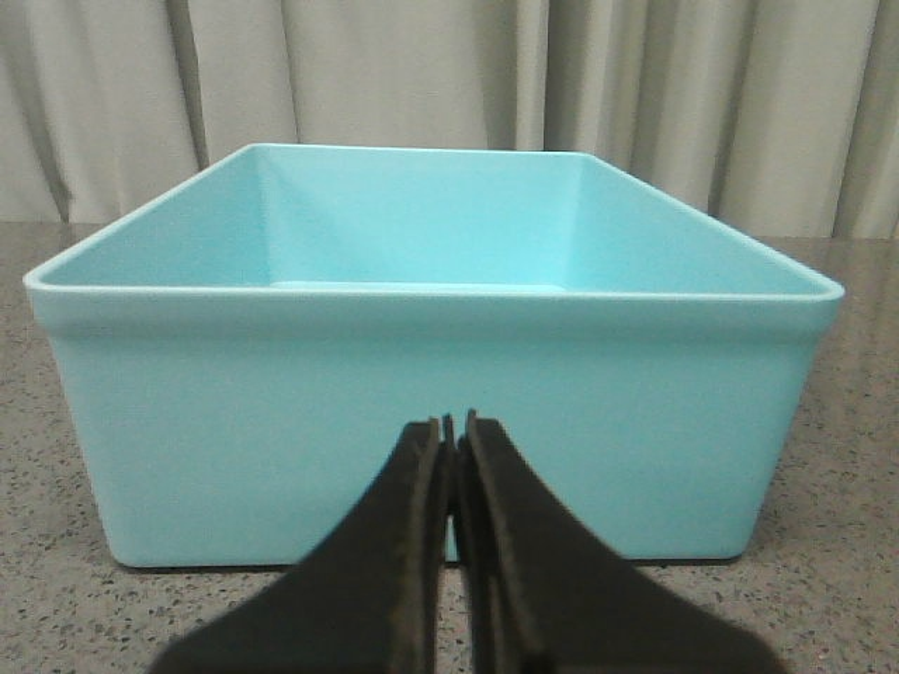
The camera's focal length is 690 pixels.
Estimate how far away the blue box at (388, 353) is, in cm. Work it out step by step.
Real size ≈ 22.1 cm
Edge pixels: (55, 359), (816, 346)
Size in pixels = √((816 − 55)² + (359 − 346)²) = 761 px
Depth = focal length × real size / size in pixels = 690 × 22.1 / 761 = 20.0 cm
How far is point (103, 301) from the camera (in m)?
0.186
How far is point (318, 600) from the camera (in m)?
0.065
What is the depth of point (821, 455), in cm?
31.4
